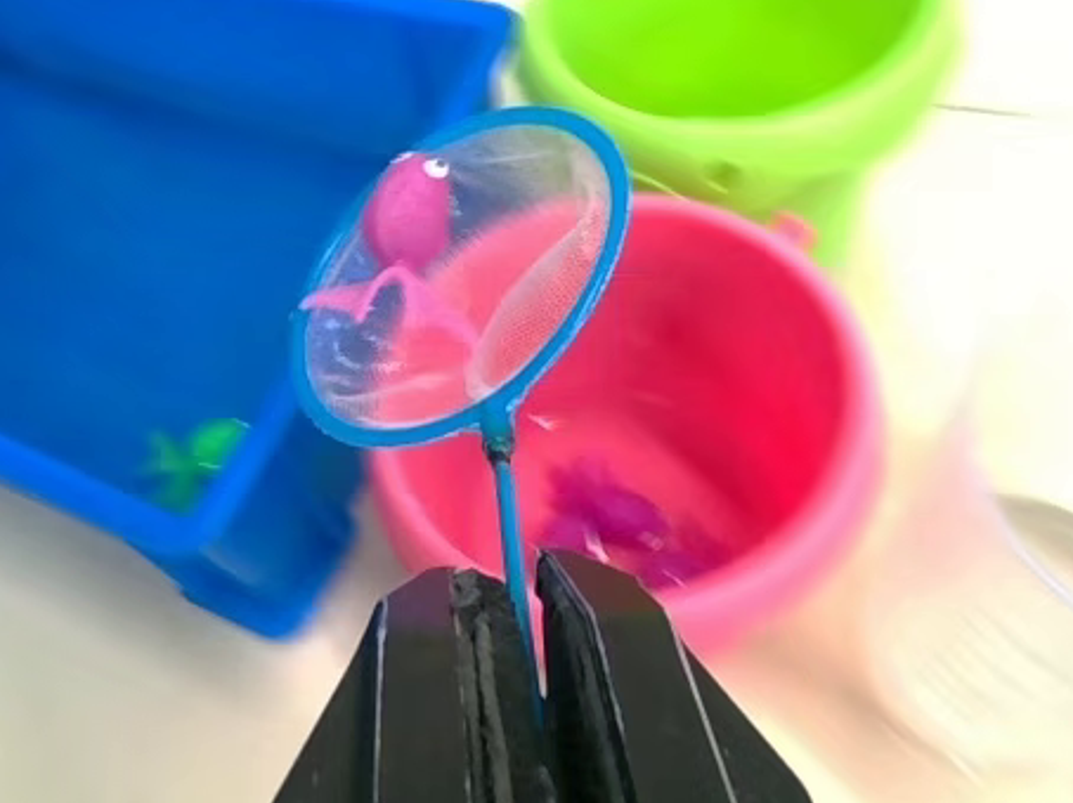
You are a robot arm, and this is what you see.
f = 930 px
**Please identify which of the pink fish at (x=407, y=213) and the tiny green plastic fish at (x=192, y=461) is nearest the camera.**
pink fish

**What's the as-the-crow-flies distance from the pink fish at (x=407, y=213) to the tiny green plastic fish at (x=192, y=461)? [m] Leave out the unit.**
0.156

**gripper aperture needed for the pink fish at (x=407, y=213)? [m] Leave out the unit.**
0.017

